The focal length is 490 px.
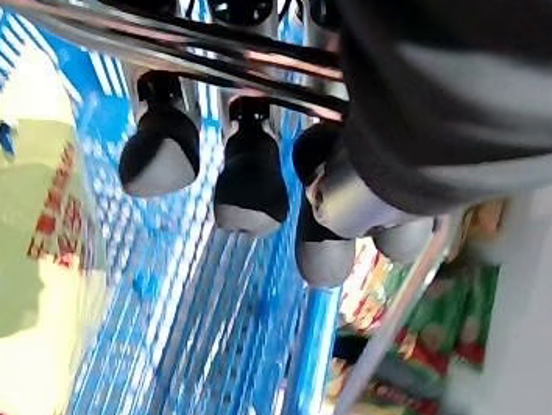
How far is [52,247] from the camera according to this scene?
0.21 m

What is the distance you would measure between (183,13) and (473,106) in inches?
3.15

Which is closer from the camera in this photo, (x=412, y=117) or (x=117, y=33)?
(x=412, y=117)

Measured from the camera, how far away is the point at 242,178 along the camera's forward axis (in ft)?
0.41

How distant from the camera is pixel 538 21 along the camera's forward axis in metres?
0.05

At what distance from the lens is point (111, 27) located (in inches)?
4.08

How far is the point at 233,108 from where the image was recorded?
0.15 m

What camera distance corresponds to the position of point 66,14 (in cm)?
10.1

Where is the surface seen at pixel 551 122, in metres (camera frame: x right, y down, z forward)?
(0.032, -0.010, 0.059)

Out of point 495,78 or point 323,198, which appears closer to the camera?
point 495,78

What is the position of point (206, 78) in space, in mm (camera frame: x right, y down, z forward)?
(-16, -29, 113)

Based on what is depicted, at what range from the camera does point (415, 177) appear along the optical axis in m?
0.07

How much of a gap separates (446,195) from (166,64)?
0.07 metres

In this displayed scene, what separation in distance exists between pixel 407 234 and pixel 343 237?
0.02 m

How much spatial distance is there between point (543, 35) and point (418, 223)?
0.248ft

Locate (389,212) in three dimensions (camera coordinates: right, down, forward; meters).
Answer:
(0.023, 0.001, 0.101)

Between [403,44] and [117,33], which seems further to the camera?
[117,33]

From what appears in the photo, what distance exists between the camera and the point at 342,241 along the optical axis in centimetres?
12.3

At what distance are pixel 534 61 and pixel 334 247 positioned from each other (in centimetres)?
7.6

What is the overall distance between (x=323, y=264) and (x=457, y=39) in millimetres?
80

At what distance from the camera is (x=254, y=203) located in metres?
0.12
